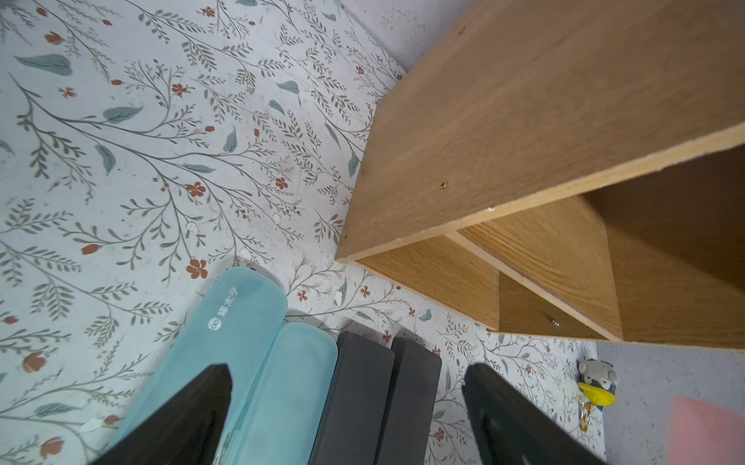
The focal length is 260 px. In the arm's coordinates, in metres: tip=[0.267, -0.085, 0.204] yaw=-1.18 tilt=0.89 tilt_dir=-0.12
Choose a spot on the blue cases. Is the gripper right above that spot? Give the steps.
Blue cases: at (258, 342)
Where the gripper would land: (254, 336)
Offset right in the picture ≈ 0.004 m
Offset up in the picture ≈ -0.005 m
Picture right, in the arm's axes = (cos(yaw), sin(yaw)) = (cos(-1.18), sin(-1.18)) = (0.381, -0.925)
Picture up, in the arm's axes = (-sin(yaw), cos(yaw)) = (0.925, 0.381)
Move = offset right × picture right + offset up × picture up = 0.004 × (0.381, -0.925) + (-0.005) × (0.925, 0.381) = (-0.003, -0.006) m
New position = tip + move = (0.267, -0.085) + (-0.003, -0.006) = (0.264, -0.091) m
Distance to move = √((-0.003)² + (-0.006)²) = 0.007 m
Lined up (within 0.02 m)? 0.007 < 0.02, so yes
